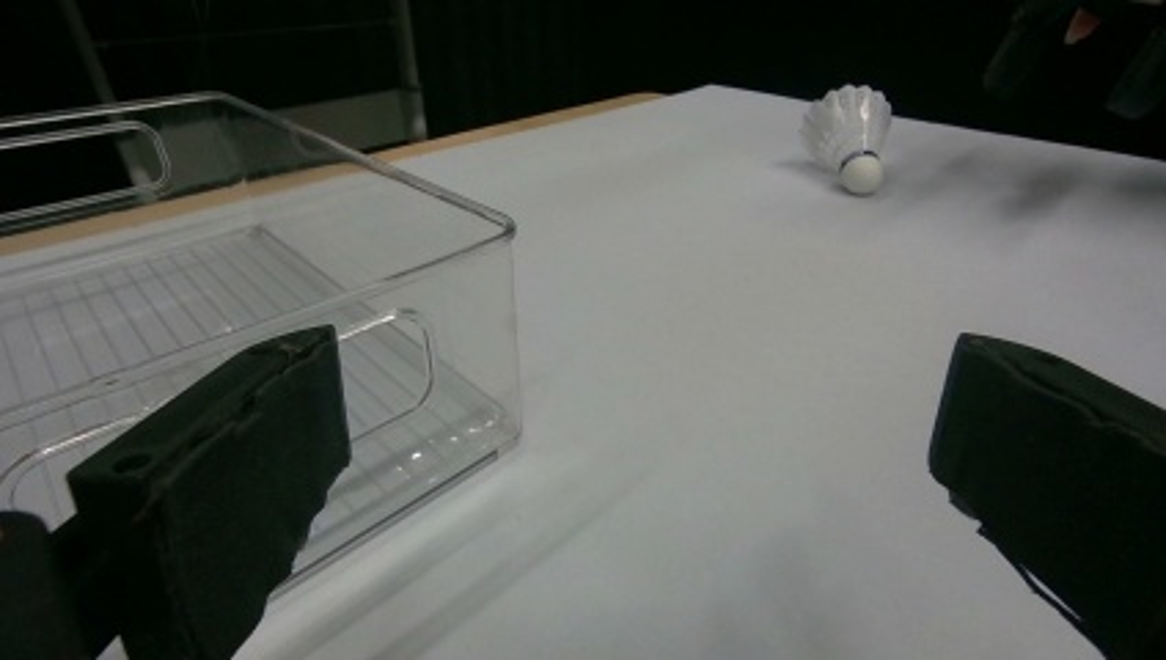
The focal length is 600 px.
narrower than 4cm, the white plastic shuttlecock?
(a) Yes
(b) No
(b) No
